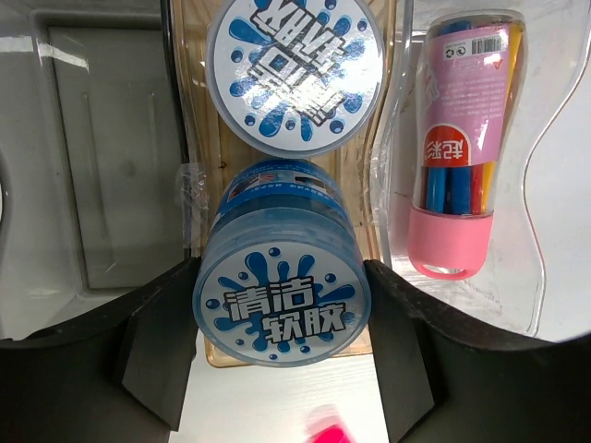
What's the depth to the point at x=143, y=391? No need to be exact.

about 88 millimeters

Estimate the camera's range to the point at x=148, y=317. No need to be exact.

about 90 millimeters

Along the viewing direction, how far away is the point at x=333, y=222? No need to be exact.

about 129 millimeters

